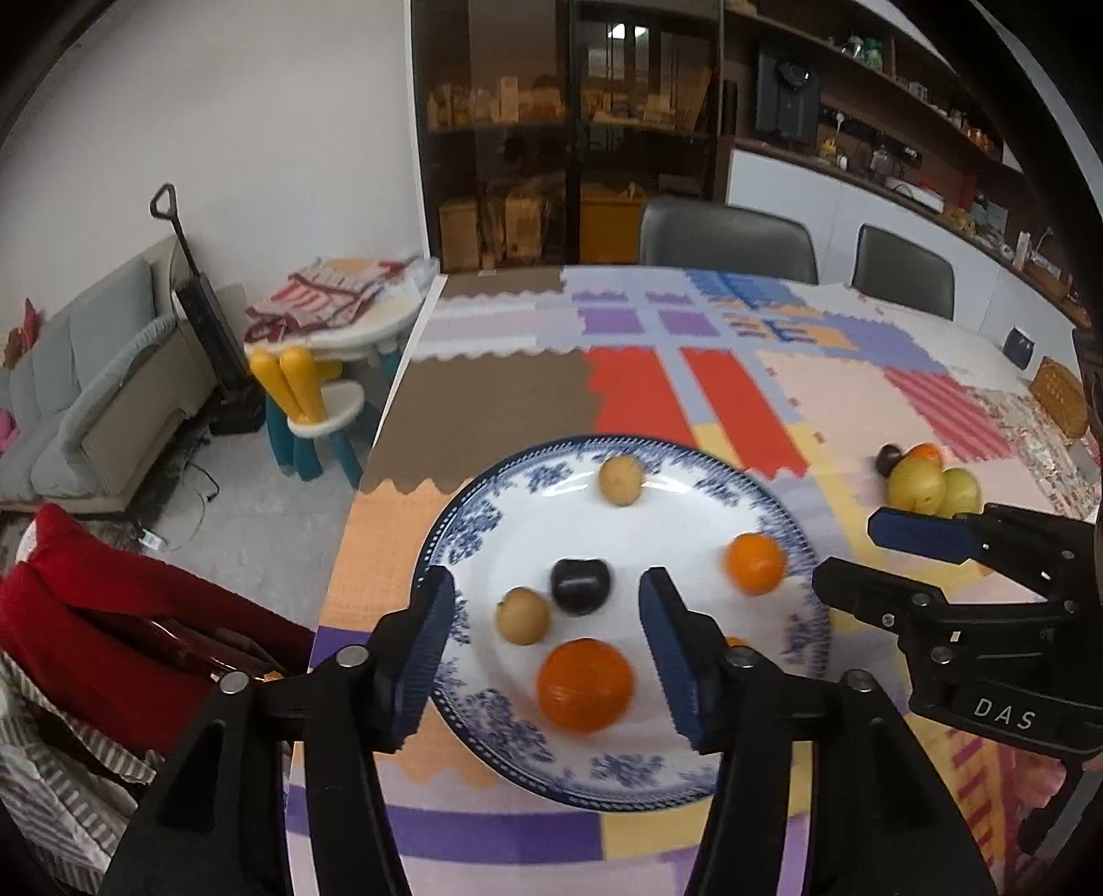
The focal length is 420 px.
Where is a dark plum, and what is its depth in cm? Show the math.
Pixel: (581, 585)
Edge pixels: (549, 587), (612, 587)
Size in pixels = 612 − 549 = 63 px
True size ≈ 2.9 cm
Depth = focal length × true size ÷ size in pixels = 420 × 2.9 ÷ 63 = 19.3 cm
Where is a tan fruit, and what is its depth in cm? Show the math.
Pixel: (523, 615)
Edge pixels: (508, 641), (539, 592)
Size in pixels = √((539 − 508)² + (641 − 592)²) = 58 px
True size ≈ 2.6 cm
Depth = focal length × true size ÷ size in pixels = 420 × 2.6 ÷ 58 = 18.8 cm
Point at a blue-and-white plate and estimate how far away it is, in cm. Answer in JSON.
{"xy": [730, 475], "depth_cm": 25.3}
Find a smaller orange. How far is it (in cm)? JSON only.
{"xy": [755, 562], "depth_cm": 19.1}
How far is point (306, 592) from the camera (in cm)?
99.6
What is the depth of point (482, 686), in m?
0.167
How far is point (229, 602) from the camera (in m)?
0.280
